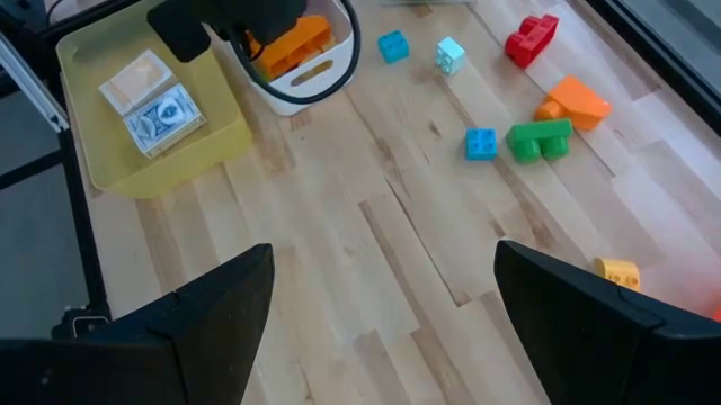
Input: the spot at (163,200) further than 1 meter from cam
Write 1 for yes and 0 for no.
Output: 0
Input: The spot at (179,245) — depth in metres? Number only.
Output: 0.446
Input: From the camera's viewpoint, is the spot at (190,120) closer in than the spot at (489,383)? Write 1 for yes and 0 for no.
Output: 0
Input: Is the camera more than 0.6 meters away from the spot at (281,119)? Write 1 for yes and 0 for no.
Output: 0
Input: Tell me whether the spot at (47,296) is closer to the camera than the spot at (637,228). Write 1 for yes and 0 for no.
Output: 0
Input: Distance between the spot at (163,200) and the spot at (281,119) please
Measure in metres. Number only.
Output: 0.183
